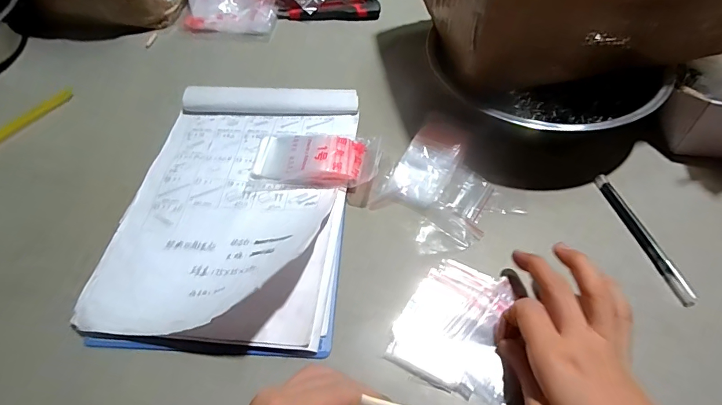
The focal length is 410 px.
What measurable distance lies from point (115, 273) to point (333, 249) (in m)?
0.199

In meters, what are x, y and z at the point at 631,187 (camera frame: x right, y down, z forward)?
(0.274, -0.015, 0.419)

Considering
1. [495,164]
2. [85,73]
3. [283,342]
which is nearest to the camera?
[283,342]

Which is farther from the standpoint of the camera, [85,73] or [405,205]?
[85,73]

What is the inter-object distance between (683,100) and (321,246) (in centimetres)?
39.3

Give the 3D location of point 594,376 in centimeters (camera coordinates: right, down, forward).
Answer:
(14.7, 11.0, 26.1)

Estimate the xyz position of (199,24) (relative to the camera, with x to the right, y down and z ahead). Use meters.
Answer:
(-0.242, -0.267, 0.617)

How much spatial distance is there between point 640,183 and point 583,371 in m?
0.250

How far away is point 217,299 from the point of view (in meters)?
0.350

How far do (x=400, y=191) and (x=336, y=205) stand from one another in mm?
66

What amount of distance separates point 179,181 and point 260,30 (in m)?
0.291

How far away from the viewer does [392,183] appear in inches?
16.90

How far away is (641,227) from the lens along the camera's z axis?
1.287 ft

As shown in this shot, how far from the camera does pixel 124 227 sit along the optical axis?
0.409 meters

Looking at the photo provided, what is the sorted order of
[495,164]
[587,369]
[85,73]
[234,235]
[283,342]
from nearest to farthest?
[587,369] → [283,342] → [234,235] → [495,164] → [85,73]

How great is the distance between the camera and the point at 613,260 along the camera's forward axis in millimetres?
379

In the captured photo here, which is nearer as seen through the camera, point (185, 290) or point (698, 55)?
point (185, 290)

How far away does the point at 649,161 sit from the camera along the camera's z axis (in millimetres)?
440

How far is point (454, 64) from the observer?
43.9 centimetres

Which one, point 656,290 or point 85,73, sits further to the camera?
point 85,73

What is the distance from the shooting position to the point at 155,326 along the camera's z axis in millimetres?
341

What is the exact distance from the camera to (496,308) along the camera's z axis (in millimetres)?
350

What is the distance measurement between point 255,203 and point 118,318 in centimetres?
15.6
